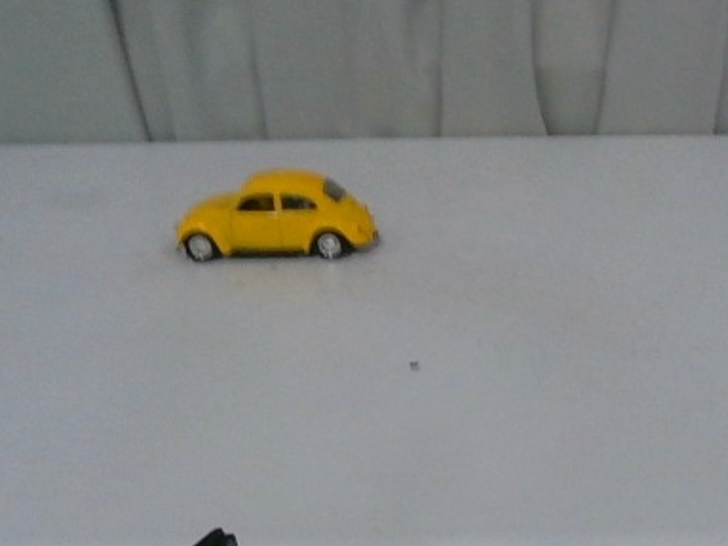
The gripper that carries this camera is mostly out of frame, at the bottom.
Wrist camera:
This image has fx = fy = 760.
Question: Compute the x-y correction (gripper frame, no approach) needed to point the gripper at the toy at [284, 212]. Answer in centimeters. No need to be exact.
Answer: 12 cm to the left; 9 cm down

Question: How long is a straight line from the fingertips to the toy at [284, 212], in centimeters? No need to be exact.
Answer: approx. 41 cm

